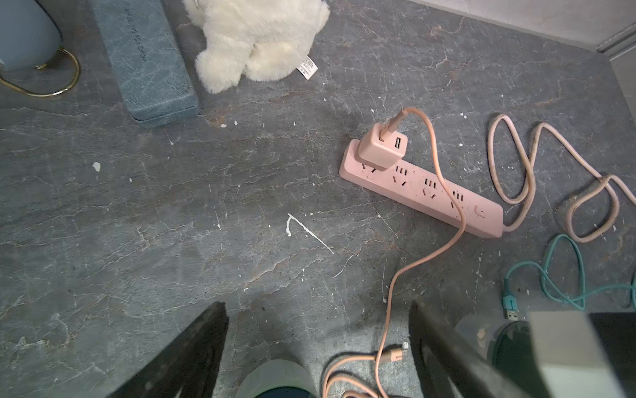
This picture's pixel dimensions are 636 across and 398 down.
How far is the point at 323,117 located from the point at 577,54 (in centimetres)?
62.6

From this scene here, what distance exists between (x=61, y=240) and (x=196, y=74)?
0.212m

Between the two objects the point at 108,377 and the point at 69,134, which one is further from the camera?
the point at 69,134

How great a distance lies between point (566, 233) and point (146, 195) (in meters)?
0.593

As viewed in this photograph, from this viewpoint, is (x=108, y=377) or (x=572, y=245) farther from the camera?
(x=572, y=245)

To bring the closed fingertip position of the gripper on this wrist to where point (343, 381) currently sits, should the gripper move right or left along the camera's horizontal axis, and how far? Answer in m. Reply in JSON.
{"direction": "right", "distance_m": 0.028}

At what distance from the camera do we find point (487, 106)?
0.382m

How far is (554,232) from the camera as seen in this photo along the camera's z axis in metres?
0.349

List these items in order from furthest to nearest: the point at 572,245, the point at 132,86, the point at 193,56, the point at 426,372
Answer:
the point at 572,245, the point at 193,56, the point at 132,86, the point at 426,372

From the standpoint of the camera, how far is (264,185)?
0.864ft

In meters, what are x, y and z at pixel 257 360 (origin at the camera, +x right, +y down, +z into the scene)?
(-0.059, 0.158, 0.220)

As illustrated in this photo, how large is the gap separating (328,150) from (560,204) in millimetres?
400

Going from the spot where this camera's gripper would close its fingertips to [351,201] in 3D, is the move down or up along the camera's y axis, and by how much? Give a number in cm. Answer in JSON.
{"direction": "up", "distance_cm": 3.7}

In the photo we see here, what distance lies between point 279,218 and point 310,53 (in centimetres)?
22.8

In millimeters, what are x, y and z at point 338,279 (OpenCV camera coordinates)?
(25, 97, 257)

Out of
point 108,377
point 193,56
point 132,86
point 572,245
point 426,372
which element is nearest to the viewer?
point 426,372

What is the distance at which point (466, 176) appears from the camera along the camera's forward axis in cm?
33.5

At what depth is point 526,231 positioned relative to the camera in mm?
337

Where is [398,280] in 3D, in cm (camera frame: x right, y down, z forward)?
(10.0, 10.4, 27.3)

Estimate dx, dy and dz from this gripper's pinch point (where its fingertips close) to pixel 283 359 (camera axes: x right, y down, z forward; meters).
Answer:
(-0.034, 0.110, 0.130)

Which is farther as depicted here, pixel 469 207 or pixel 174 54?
pixel 469 207

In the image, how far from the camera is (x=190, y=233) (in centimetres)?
23.4

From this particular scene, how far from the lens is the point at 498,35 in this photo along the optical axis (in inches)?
17.26

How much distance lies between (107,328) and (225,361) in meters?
0.109

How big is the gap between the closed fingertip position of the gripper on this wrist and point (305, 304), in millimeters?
162

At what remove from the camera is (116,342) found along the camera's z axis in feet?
0.657

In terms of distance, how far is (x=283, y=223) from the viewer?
10.16 inches
